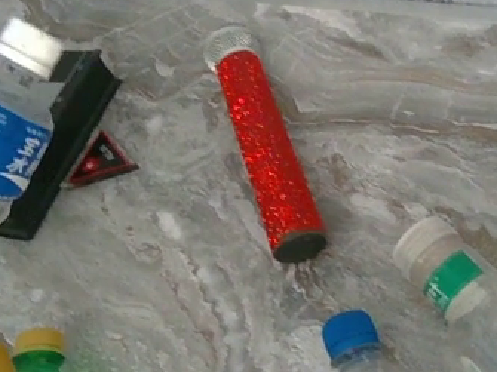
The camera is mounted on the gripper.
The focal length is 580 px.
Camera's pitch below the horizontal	52°
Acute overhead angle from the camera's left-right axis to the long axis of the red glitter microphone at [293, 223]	75°
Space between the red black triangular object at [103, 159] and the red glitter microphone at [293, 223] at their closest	9 centimetres
